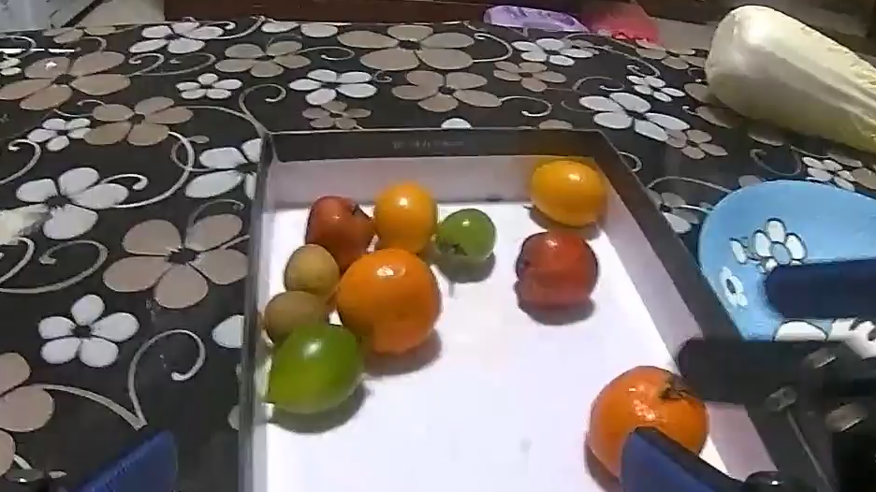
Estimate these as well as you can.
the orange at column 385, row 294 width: 0.04 m.
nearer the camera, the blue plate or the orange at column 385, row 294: The orange.
